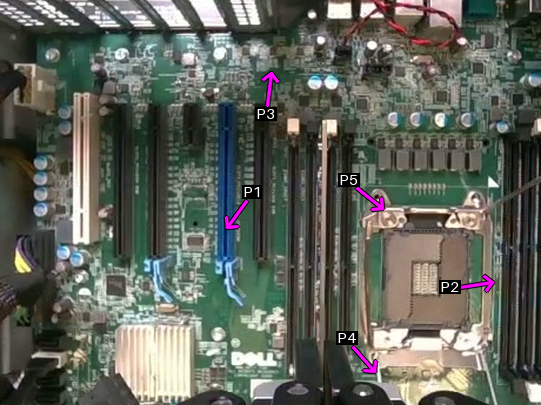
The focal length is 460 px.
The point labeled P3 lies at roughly 0.269 meters from the camera.
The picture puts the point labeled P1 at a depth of 0.268 meters.
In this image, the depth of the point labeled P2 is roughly 0.268 meters.
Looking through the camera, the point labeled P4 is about 0.274 meters away.
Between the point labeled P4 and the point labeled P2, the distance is 0.087 meters.
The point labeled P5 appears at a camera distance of 0.267 meters.
